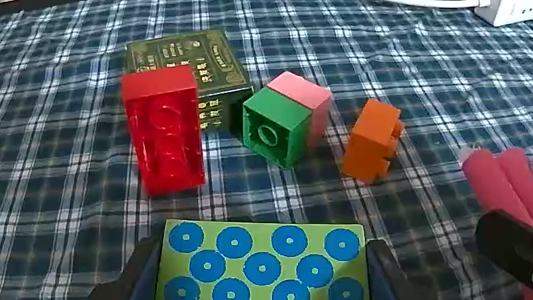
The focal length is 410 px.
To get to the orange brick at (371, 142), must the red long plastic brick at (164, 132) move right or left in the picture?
Right
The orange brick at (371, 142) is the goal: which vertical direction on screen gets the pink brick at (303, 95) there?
Down
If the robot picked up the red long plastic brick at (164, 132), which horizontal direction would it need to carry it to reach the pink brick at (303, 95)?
Right
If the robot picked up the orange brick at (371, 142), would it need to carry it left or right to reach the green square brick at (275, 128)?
Left
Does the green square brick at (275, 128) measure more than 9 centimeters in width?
Nope
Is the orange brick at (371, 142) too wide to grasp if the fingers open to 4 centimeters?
Nope
